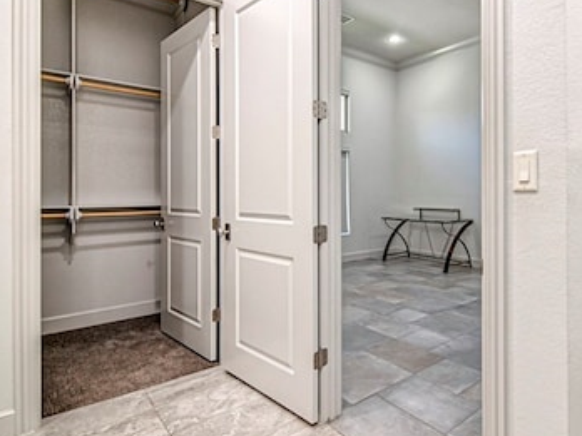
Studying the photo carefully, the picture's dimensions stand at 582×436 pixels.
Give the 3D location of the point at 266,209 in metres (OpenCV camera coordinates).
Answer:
(-0.09, -0.05, 2.10)

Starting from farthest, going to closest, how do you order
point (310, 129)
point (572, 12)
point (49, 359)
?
point (49, 359)
point (310, 129)
point (572, 12)

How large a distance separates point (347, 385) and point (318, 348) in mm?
527

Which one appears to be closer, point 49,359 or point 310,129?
point 310,129

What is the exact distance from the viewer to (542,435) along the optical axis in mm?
912

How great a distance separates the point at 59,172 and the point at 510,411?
358 centimetres

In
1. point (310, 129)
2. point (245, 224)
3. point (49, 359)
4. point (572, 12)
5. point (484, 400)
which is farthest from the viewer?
point (49, 359)

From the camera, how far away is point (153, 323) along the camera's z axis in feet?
12.1

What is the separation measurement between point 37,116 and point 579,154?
2.29 m

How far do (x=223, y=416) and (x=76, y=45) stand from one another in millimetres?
3066

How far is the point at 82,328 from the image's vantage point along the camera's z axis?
12.0ft

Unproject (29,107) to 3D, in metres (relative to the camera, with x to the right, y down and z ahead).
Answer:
(-1.14, -0.52, 2.08)

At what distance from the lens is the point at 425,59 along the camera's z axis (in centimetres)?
545

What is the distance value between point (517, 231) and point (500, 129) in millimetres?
298

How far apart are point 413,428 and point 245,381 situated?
3.35 ft

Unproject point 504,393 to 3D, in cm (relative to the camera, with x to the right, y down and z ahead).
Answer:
(62, 51, 100)

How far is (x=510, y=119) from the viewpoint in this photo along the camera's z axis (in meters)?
0.95

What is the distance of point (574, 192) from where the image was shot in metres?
0.85

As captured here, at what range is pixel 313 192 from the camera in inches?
70.0

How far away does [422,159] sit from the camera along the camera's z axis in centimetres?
563

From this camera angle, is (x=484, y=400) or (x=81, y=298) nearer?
(x=484, y=400)

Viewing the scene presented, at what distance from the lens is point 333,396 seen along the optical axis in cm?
186

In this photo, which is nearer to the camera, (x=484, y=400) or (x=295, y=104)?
(x=484, y=400)
